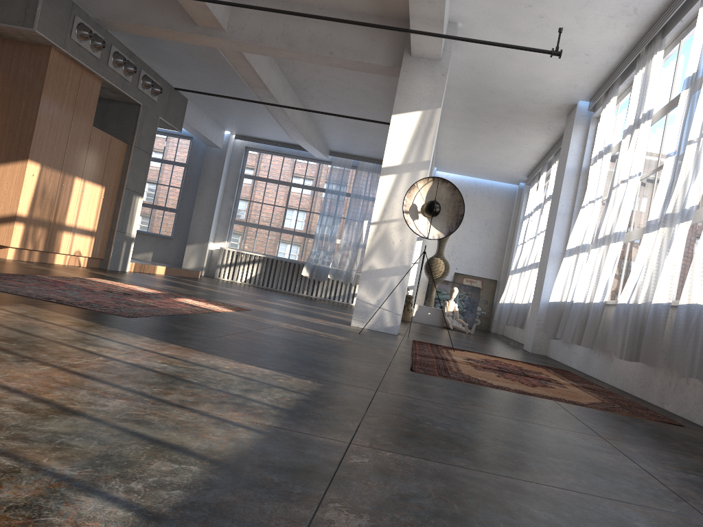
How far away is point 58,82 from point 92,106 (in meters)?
0.83

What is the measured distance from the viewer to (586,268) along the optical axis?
734cm

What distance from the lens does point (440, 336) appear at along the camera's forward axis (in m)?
9.06

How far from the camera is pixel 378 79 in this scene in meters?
10.2

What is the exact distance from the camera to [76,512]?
107 cm

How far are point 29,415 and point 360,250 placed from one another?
14528 millimetres

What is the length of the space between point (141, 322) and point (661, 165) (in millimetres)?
5231

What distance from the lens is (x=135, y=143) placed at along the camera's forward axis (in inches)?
387

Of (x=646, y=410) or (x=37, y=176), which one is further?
(x=37, y=176)

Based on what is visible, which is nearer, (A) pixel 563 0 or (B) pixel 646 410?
(B) pixel 646 410

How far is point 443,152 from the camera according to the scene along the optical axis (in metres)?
14.2

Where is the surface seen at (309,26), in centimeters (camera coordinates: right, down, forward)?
(-88, -326, 792)

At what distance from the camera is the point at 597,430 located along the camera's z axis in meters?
3.09

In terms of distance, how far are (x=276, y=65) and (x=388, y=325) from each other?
5.42 meters

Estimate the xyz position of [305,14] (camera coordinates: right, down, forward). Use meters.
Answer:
(-0.80, -2.91, 6.74)

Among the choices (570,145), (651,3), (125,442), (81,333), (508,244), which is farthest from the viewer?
(508,244)

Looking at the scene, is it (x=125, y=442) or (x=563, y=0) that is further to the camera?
(x=563, y=0)

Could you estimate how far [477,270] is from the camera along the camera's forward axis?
1631 cm

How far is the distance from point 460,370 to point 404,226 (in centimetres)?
324

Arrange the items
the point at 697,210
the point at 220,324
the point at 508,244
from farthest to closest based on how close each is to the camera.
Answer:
1. the point at 508,244
2. the point at 697,210
3. the point at 220,324

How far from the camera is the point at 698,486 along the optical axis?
2.25m

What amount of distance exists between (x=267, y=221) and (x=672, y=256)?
13.1 m

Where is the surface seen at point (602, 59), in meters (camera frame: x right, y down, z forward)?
(2.90, -2.80, 7.83)
